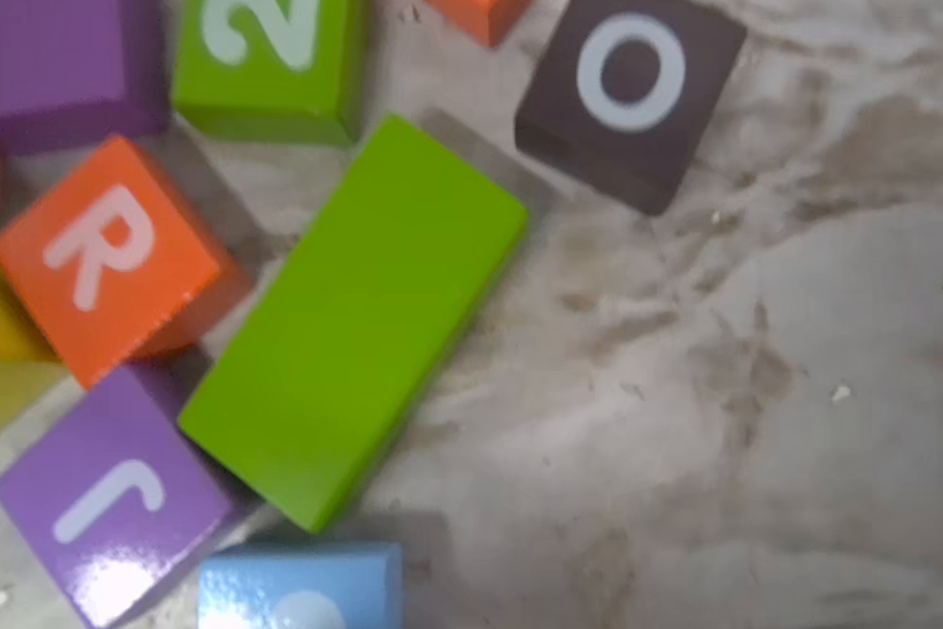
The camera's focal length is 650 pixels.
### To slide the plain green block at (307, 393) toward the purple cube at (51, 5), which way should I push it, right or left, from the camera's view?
Left.

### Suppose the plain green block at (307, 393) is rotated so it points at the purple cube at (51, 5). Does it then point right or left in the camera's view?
Left.

